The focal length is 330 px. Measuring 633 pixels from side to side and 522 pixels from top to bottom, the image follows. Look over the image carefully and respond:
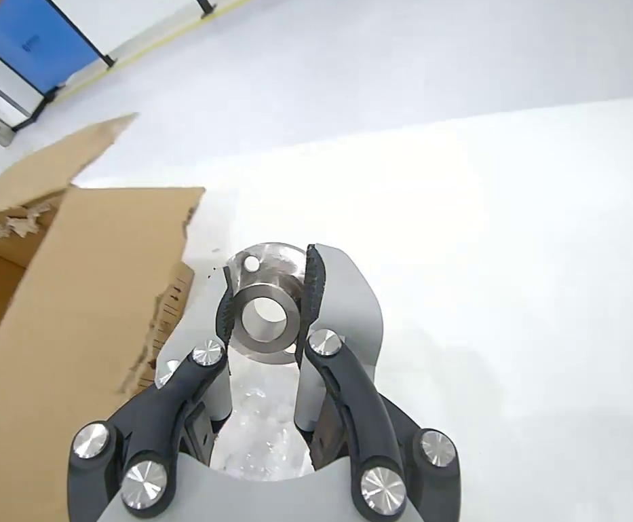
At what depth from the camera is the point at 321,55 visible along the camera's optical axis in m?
1.622

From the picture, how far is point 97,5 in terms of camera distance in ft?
8.495

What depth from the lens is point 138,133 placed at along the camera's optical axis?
2034 millimetres

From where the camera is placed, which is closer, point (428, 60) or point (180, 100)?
point (428, 60)

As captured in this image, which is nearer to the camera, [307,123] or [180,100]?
[307,123]

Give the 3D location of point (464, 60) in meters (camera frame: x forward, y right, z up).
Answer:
(1.256, 0.545, 0.746)

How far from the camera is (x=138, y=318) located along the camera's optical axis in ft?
0.580

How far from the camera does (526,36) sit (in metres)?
1.199

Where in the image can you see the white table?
(539, 254)

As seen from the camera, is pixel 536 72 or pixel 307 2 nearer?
pixel 536 72

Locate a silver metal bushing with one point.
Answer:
(266, 320)

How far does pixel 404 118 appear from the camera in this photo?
122.5 cm

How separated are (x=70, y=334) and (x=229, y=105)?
1829 millimetres

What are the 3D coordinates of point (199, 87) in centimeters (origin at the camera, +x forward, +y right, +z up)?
(199.3, -76.3, 110.4)

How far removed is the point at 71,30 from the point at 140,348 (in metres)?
4.152

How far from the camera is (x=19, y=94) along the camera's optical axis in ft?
10.537

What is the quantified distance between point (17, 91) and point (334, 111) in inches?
162.46

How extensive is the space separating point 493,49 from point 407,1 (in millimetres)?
607

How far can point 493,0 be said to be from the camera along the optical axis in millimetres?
1348
